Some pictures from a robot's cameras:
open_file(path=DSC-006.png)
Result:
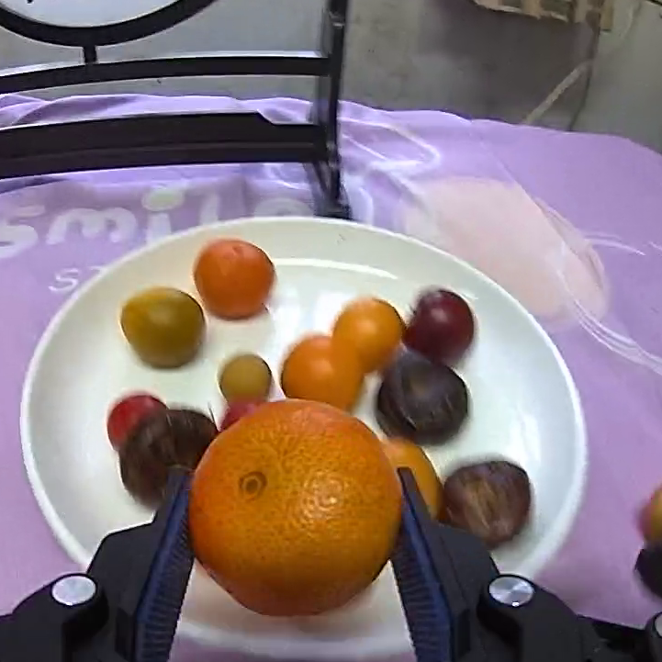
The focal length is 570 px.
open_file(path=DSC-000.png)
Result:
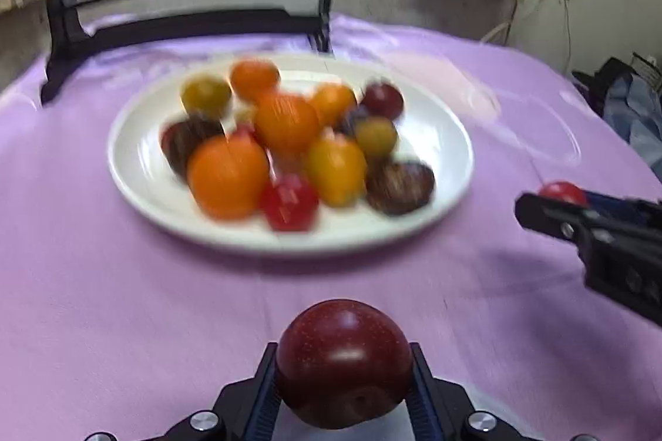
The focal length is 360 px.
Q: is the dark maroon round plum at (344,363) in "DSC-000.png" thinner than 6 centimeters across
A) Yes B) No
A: A
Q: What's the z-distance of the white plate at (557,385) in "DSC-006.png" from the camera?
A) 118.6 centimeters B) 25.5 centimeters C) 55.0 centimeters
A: B
